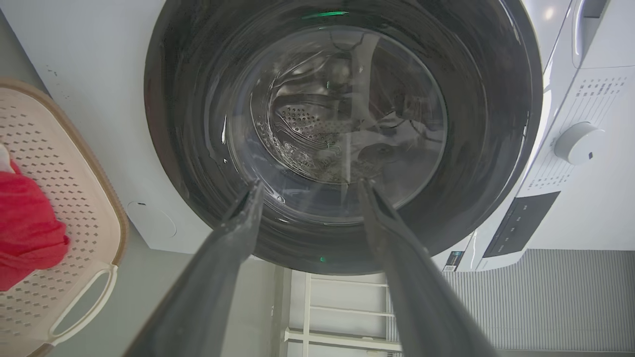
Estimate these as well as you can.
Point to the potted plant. This image doesn't seem to have a potted plant in it.
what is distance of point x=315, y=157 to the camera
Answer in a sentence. Looking through the camera, point x=315, y=157 is about 16.4 in away.
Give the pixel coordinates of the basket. x=65, y=199
